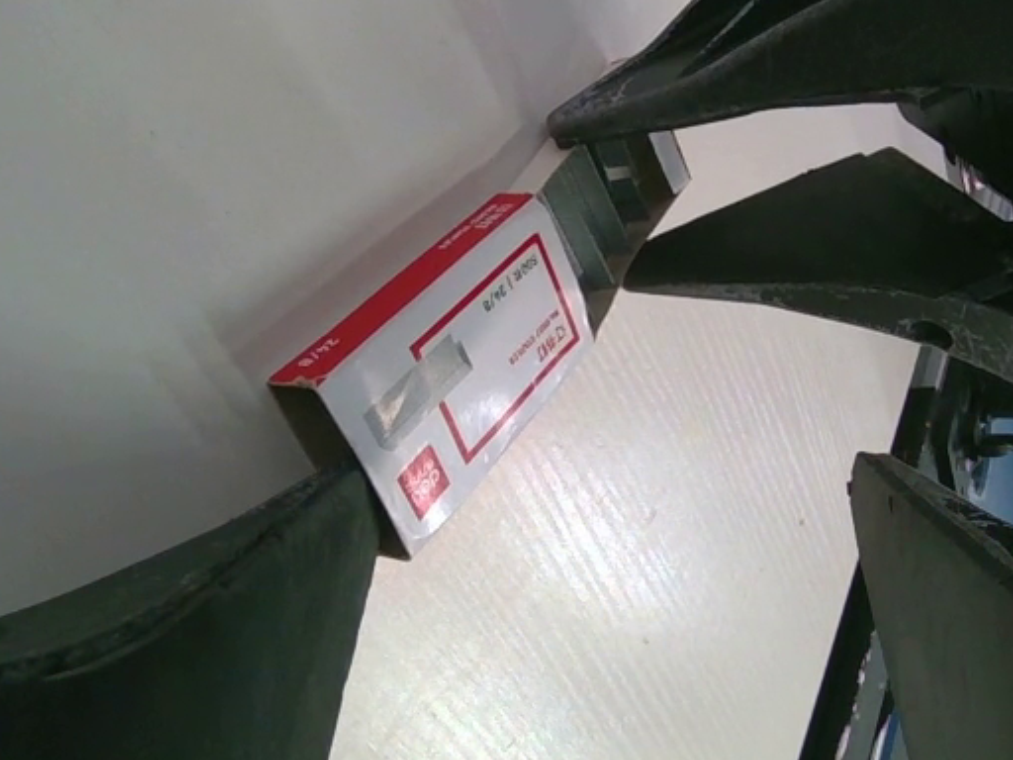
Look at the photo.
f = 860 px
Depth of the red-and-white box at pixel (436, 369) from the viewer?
About 155 millimeters from the camera.
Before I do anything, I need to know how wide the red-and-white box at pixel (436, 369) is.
Just about 39 millimeters.
